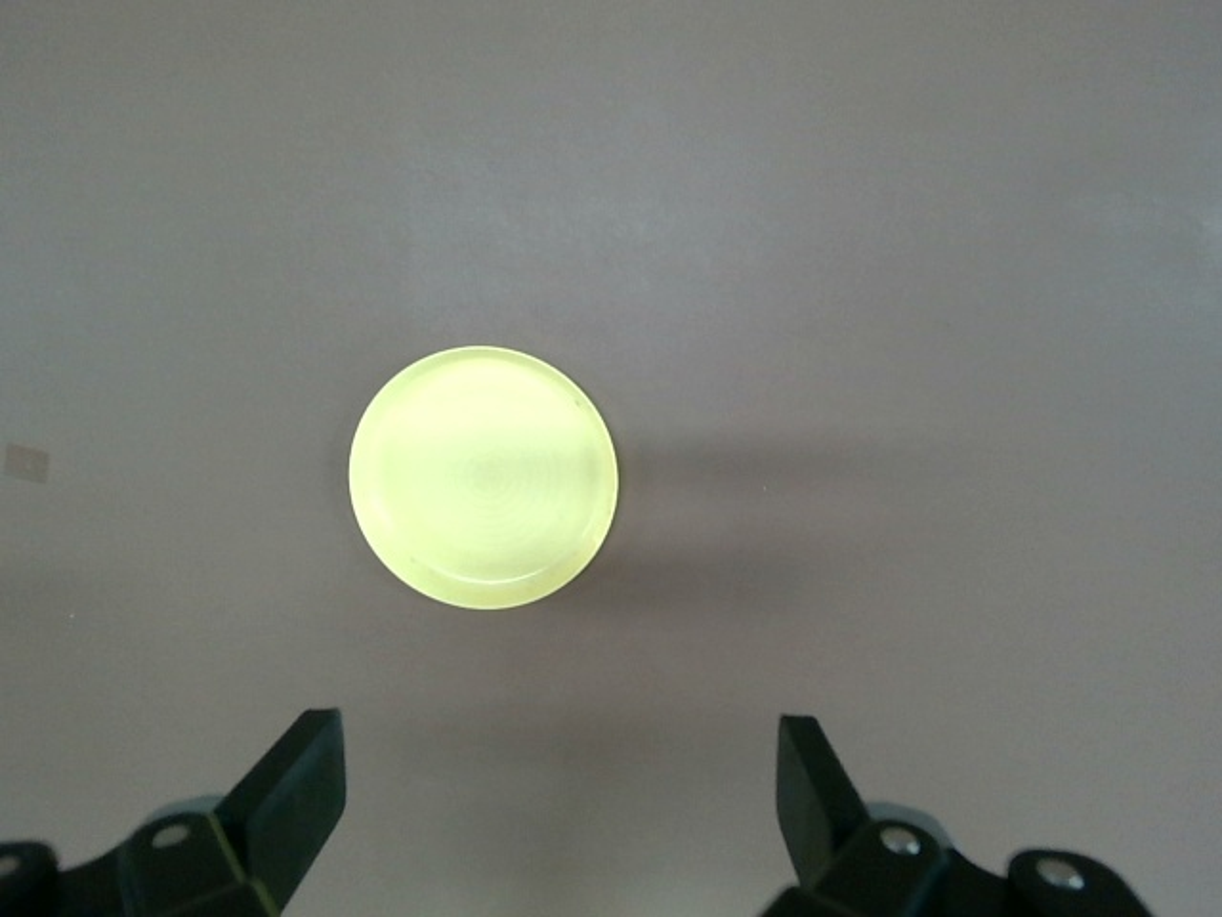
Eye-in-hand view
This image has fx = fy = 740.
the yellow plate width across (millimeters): 189
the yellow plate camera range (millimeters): 525
